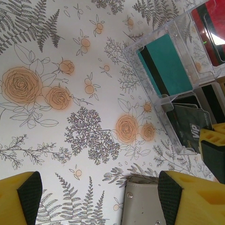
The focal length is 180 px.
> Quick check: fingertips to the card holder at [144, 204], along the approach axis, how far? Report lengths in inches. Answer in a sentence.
Only counting the approach direction, the card holder at [144, 204] is forward of the fingertip plane by 3.7 inches.
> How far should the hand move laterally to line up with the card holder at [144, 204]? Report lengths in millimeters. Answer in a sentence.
The side-to-side move that centers the gripper on the card holder at [144, 204] is 61 millimeters right.
